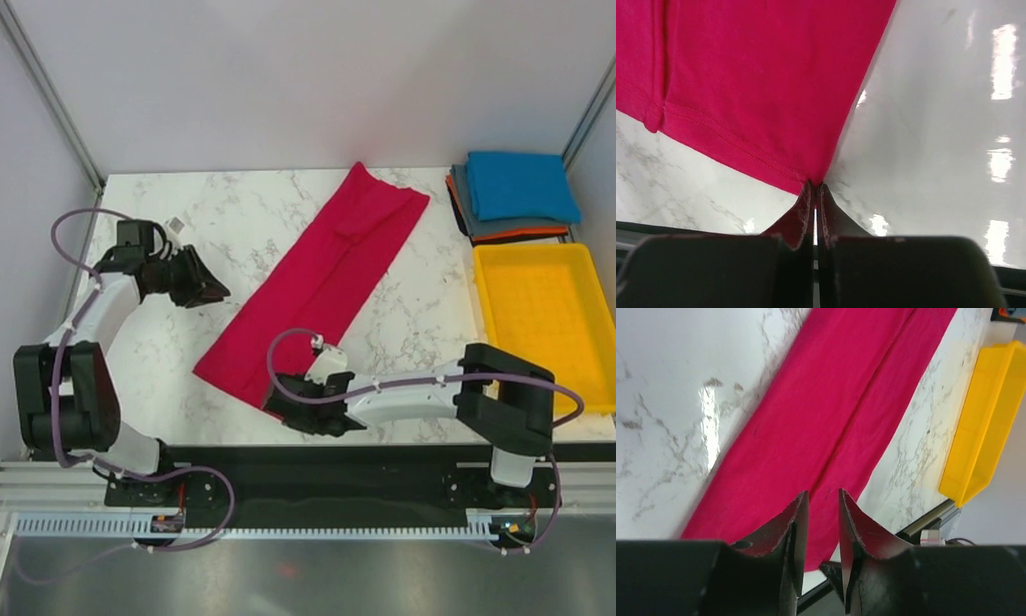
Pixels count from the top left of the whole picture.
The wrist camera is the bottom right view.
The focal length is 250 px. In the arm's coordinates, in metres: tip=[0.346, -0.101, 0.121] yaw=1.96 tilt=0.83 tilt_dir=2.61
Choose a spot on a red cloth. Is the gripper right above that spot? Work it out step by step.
Red cloth: at (834, 405)
Where the gripper would land: (743, 447)
Gap right in the picture ≈ 0.111 m
Gap up in the picture ≈ 0.023 m
Picture right, in the arm's axes = (cos(yaw), sin(yaw)) = (cos(1.96), sin(1.96)) = (-0.379, 0.925)
Picture up, in the arm's axes = (-sin(yaw), cos(yaw)) = (-0.925, -0.379)
Move = gap right × picture right + gap up × picture up = 0.111 × (-0.379, 0.925) + 0.023 × (-0.925, -0.379) = (-0.063, 0.094) m
New position = tip + move = (0.346, -0.101) + (-0.063, 0.094) = (0.283, -0.007) m
Distance to move = √((-0.063)² + 0.094²) = 0.113 m
Lined up (within 0.02 m)? 0.113 ≥ 0.02, so no
